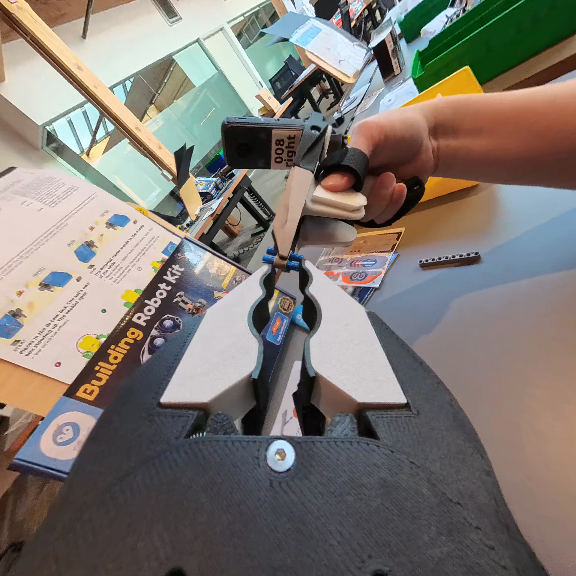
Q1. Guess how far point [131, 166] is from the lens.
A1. approximately 3.68 metres

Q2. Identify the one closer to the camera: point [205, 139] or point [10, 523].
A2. point [10, 523]

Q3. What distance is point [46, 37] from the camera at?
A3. approximately 2.13 metres

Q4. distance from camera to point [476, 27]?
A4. approximately 0.61 metres

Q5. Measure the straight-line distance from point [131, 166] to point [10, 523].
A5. approximately 4.37 metres

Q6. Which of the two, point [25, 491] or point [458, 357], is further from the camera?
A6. point [25, 491]

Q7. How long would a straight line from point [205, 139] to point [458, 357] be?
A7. approximately 5.76 metres

